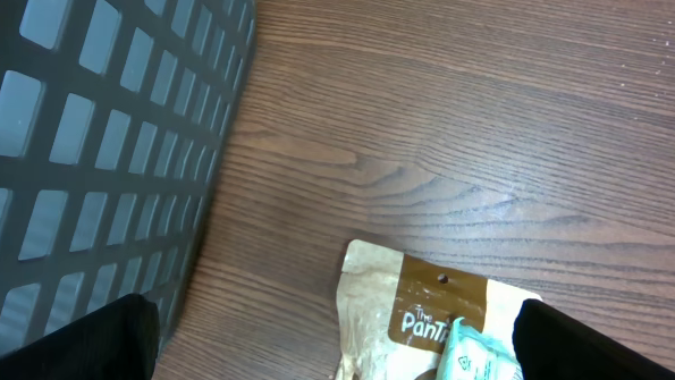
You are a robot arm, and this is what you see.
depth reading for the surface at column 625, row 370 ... 62mm
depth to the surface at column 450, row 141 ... 301mm
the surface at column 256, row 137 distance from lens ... 319mm
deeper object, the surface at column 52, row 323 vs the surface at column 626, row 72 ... The surface at column 626, row 72
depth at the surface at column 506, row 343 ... 274mm
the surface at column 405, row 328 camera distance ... 263mm
